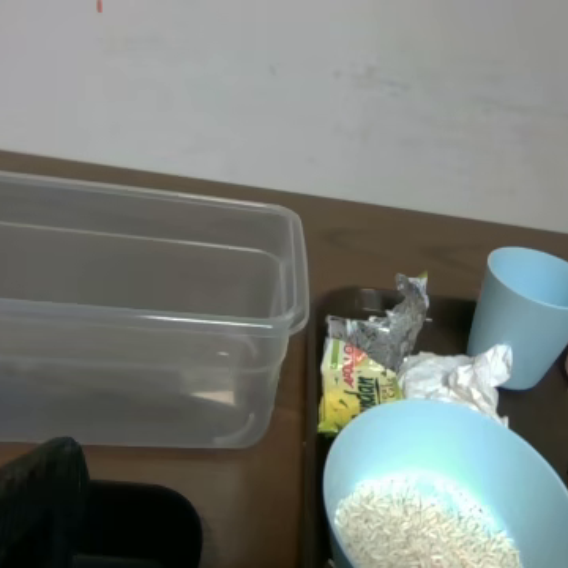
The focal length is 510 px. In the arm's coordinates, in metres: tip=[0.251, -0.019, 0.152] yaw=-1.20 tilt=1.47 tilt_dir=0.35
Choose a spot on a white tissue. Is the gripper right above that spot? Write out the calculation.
White tissue: pixel (458, 379)
Spot straight below the gripper: below the image
Offset right in the image ≈ 0.107 m
Offset up in the image ≈ 0.187 m
Image right, in the arm's axes = (cos(yaw), sin(yaw)) = (cos(-1.20), sin(-1.20)) = (0.362, -0.932)
Image up, in the arm's axes = (-sin(yaw), cos(yaw)) = (0.932, 0.362)
Move = offset right × image right + offset up × image up = 0.107 × (0.362, -0.932) + 0.187 × (0.932, 0.362) = (0.213, -0.032) m
Target = tip + move = (0.251, -0.019) + (0.213, -0.032) = (0.464, -0.051) m
Distance to move = √(0.213² + (-0.032)²) = 0.215 m
Lined up (within 0.02 m)? 0.215 ≥ 0.02, so no
